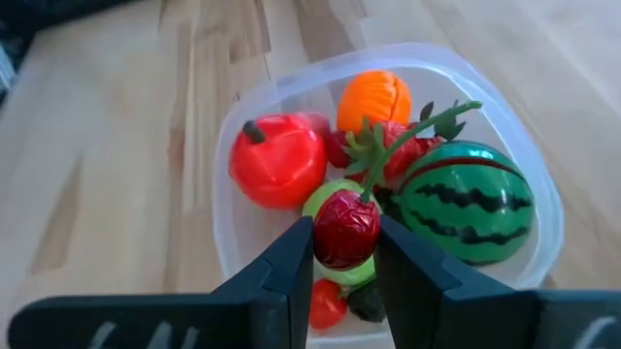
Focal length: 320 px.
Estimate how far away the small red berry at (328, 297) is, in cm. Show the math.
Actual size: about 2.5 cm
Opposite edges: (328, 280), (328, 328)
Size in the image = 328 - 280 = 48 px
Depth = focal length * actual size / size in the image = 320 * 2.5 / 48 = 16.7 cm
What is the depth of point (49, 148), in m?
0.305
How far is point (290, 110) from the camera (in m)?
0.265
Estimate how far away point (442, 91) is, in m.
0.242
